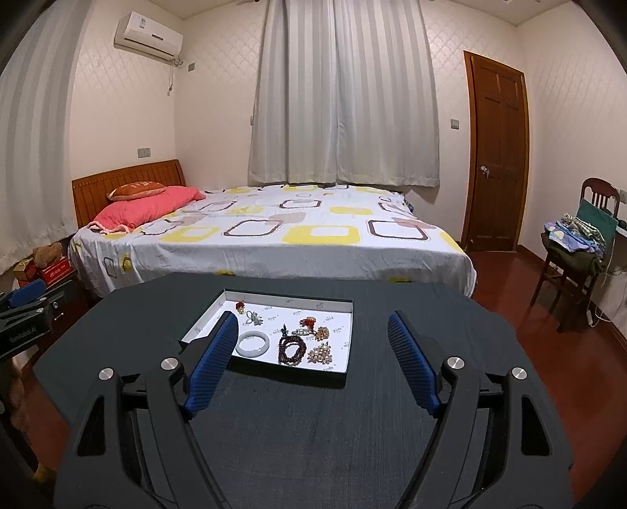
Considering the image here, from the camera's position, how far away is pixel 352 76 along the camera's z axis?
5.193ft

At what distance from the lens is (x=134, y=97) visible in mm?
1331

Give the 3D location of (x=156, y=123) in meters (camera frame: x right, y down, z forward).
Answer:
(-1.511, -1.249, 1.715)

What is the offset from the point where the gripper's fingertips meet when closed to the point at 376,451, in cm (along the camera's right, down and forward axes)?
(8.4, 23.2, 10.6)

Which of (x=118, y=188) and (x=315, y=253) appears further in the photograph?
(x=118, y=188)

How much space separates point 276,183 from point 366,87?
45.63 inches

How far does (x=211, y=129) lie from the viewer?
1984mm

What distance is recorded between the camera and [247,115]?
190.8 centimetres

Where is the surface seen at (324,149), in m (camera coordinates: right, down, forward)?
(0.093, -0.850, 1.861)

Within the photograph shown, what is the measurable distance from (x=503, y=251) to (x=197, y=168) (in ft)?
11.049

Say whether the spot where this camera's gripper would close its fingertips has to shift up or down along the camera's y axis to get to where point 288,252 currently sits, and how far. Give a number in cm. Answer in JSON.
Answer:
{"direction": "up", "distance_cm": 3.8}

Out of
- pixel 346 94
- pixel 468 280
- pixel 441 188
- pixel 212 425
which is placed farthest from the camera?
pixel 441 188

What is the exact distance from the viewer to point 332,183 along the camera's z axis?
6.505 feet

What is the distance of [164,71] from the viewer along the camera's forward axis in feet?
5.129

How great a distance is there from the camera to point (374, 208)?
49.08 inches

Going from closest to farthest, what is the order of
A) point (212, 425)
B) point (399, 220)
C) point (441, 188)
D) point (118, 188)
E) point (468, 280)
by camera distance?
point (212, 425), point (468, 280), point (399, 220), point (118, 188), point (441, 188)

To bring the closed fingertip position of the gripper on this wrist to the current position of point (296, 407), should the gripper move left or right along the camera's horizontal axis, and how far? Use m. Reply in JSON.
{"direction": "left", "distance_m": 0.028}

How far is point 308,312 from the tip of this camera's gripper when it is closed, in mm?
426

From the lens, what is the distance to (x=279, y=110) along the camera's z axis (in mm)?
1804

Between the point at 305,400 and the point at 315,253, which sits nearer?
the point at 305,400

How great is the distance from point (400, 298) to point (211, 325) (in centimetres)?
47.2

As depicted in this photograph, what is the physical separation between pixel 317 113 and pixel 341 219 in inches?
49.43

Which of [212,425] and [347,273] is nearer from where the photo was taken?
[212,425]

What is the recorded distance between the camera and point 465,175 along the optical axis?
1839mm

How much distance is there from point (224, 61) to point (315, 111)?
1.138 metres

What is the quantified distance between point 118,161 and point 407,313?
2185mm

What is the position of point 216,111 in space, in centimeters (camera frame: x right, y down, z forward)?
(-93.1, -136.4, 190.9)
